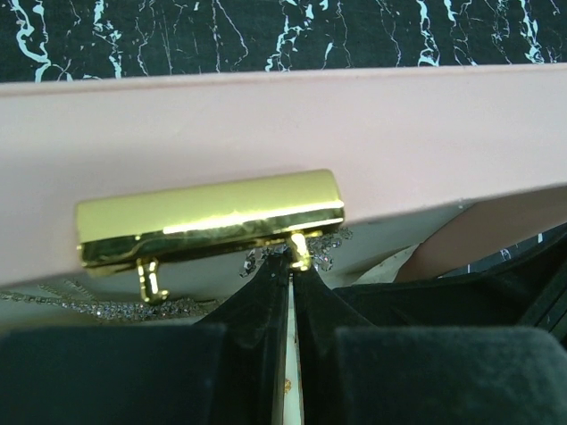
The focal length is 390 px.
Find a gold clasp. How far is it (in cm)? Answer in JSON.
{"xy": [211, 215], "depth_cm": 8.7}
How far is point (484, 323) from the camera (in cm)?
16.3
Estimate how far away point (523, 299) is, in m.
0.15
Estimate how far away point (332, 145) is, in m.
0.11
